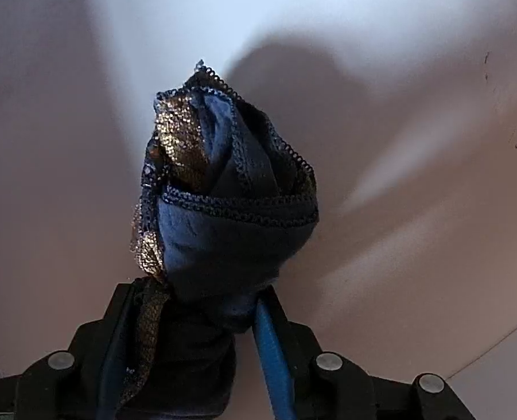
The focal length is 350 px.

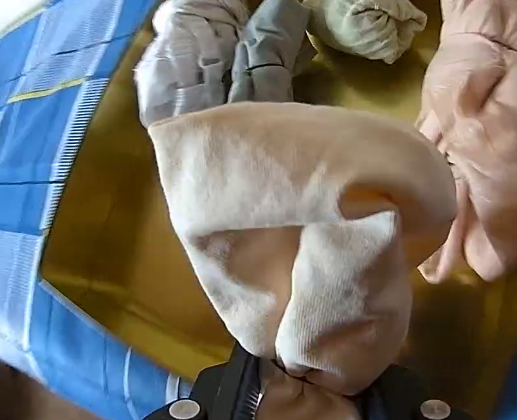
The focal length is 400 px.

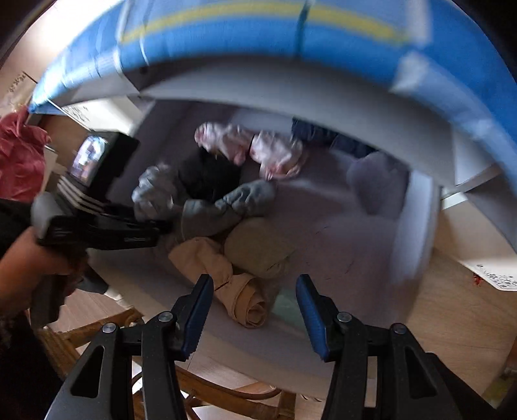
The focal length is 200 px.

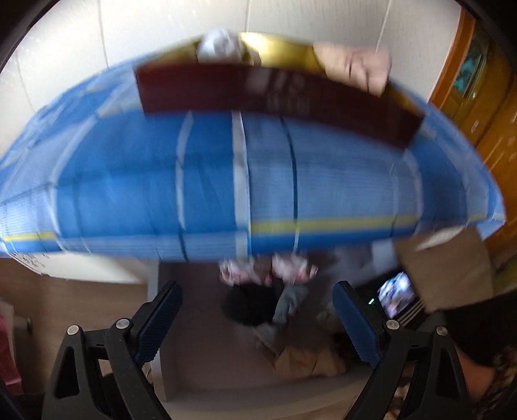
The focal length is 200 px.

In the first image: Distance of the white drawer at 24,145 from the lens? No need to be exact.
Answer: 5 in
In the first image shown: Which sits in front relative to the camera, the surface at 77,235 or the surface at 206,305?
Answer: the surface at 206,305
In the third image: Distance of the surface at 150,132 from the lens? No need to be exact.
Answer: 12 in
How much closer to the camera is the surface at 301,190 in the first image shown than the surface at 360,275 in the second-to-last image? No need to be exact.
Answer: 6 in
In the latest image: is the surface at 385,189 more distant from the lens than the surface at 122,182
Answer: yes
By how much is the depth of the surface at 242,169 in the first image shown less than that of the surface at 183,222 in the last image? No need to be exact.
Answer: 3 in
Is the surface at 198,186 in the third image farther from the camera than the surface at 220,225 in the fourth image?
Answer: yes
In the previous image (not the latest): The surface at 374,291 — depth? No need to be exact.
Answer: 9 in
